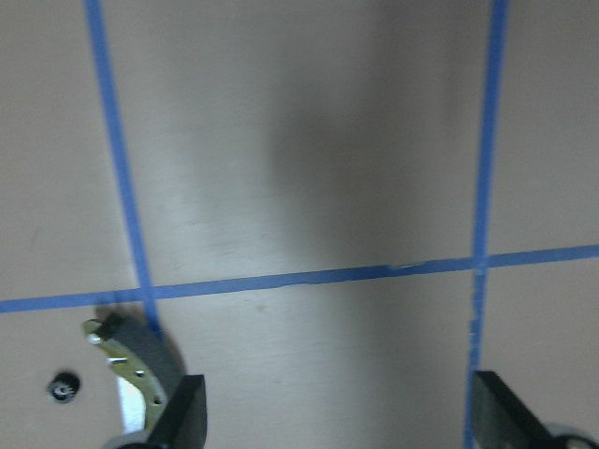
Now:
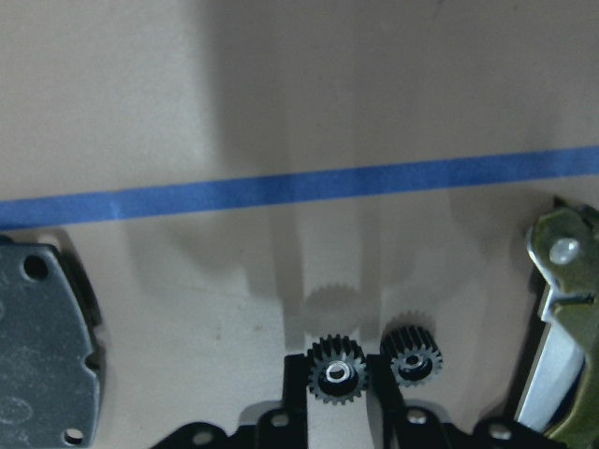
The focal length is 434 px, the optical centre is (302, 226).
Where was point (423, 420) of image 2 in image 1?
on the gripper
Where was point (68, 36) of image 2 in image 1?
out of view
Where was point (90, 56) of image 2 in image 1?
out of view
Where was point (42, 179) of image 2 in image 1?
out of view
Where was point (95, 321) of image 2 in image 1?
out of view
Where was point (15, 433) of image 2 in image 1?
out of view
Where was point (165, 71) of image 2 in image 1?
out of view
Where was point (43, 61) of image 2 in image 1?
out of view
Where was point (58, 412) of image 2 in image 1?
out of view
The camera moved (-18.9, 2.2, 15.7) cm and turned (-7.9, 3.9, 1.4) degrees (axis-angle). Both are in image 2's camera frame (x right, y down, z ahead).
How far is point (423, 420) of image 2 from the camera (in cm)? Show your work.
Match in image 1: it moves with the camera, so can't triangulate
Estimated depth ~ 11.1 cm
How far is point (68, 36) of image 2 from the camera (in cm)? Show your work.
Match in image 1: out of view, so can't triangulate
Estimated depth ~ 11.4 cm
